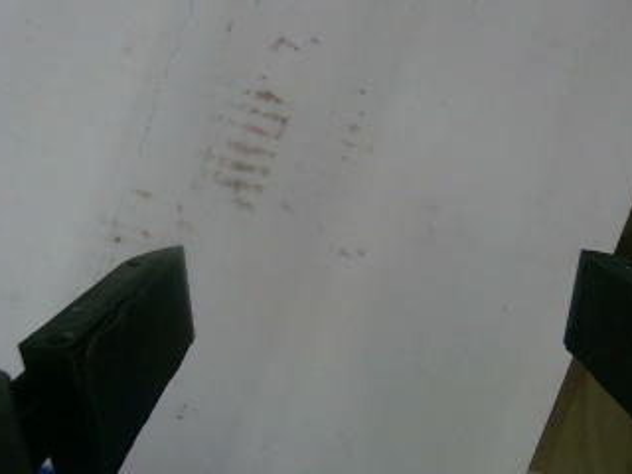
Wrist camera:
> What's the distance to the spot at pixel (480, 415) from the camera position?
About 0.270 m from the camera.
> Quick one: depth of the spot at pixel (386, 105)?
It's 0.261 m away.
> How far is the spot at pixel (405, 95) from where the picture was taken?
Roughly 0.261 m.
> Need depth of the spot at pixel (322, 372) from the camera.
I'd estimate 0.268 m.
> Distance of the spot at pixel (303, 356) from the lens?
That's 0.267 m.
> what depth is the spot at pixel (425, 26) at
I'd estimate 0.259 m.
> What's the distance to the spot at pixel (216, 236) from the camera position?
Close to 0.264 m.
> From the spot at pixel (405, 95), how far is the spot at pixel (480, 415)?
It's about 0.208 m.
